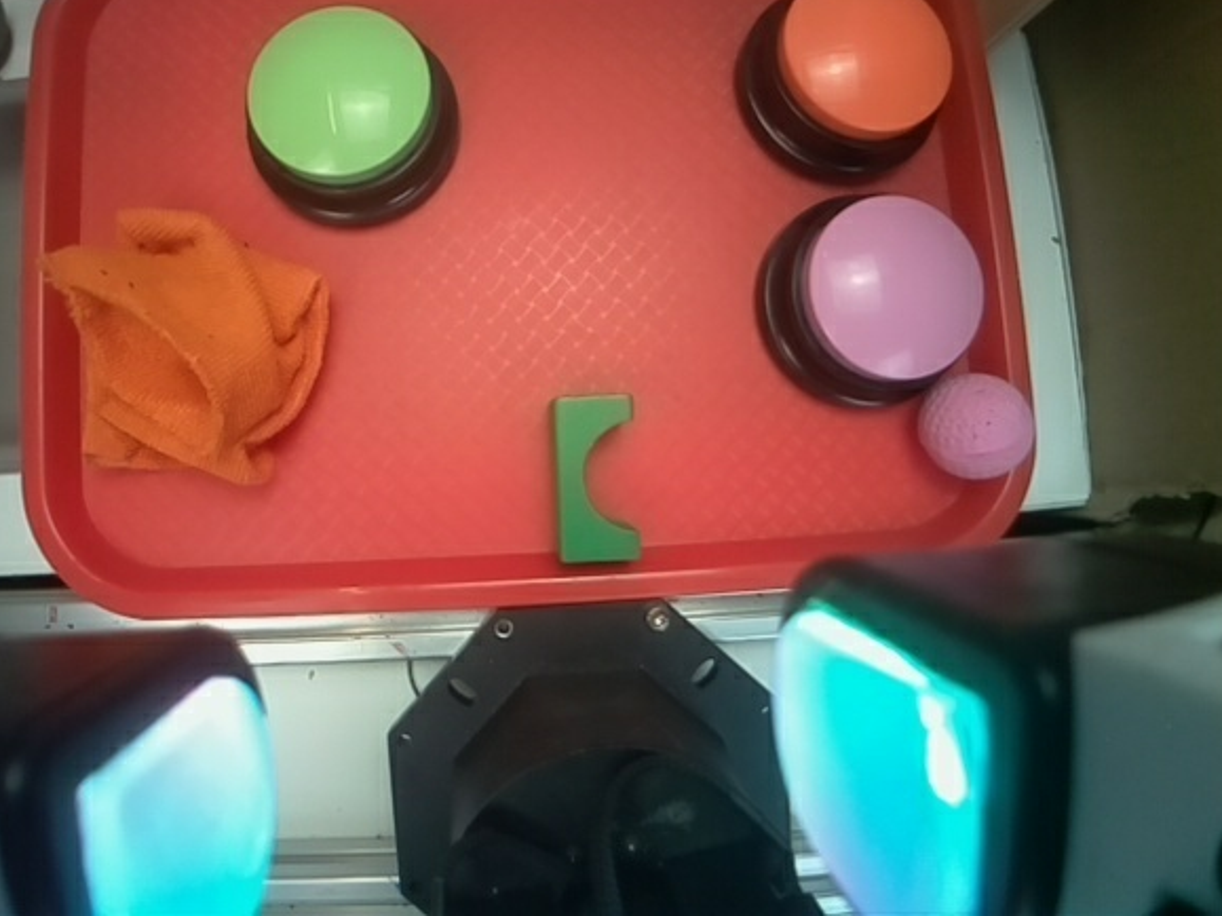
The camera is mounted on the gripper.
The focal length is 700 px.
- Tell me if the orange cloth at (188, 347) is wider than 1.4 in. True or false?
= true
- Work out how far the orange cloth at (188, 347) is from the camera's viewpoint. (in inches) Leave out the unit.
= 8.8
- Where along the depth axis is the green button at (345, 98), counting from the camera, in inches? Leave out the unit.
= 10.1
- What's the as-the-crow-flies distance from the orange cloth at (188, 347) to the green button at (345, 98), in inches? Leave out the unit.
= 4.4
